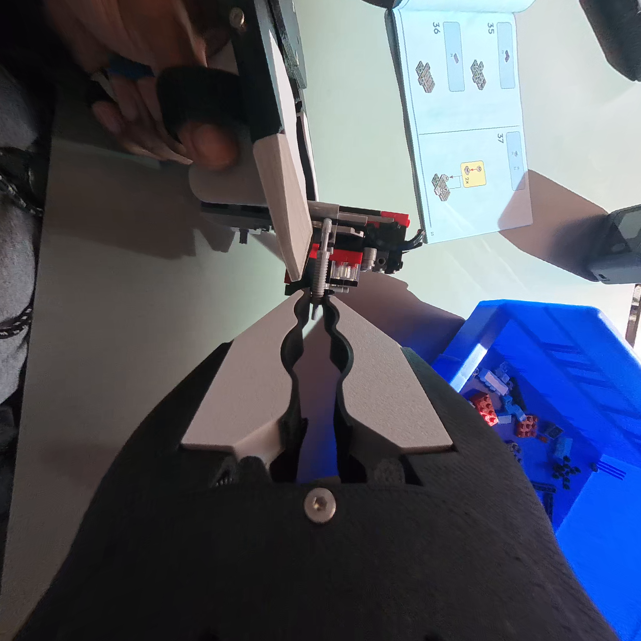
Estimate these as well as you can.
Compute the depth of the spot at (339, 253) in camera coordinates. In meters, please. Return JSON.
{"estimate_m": 0.156}
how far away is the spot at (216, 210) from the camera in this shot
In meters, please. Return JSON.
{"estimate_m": 0.156}
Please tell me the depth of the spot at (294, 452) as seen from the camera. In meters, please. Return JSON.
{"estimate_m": 0.236}
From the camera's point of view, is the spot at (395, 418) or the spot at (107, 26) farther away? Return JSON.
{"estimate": "spot at (107, 26)"}
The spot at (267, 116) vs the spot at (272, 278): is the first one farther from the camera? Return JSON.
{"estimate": false}
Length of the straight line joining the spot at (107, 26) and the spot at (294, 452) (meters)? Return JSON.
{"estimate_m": 0.279}
